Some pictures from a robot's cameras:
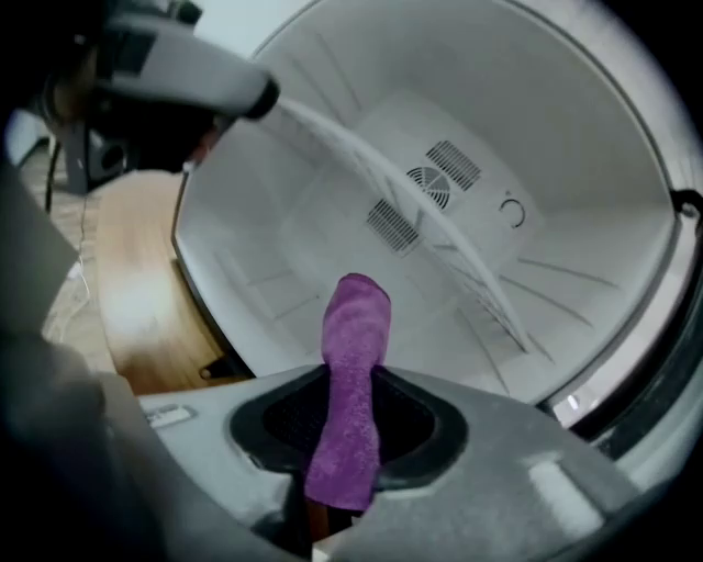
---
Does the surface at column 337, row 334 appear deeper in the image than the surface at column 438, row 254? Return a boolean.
false
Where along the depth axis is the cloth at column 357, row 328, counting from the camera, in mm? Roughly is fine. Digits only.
108
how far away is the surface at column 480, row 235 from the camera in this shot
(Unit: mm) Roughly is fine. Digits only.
219
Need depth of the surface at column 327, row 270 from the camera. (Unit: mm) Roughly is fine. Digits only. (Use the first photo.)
328
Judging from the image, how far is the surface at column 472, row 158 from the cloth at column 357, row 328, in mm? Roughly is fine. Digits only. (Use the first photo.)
307
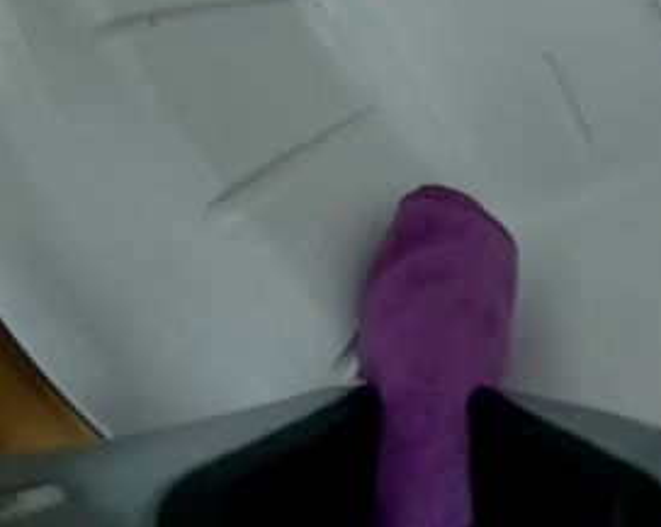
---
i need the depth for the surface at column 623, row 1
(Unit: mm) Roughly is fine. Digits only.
106
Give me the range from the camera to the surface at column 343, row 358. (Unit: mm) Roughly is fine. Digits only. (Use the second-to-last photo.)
99
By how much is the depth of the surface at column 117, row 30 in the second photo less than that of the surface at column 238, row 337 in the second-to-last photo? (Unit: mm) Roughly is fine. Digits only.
64
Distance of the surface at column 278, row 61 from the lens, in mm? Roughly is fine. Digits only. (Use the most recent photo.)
136
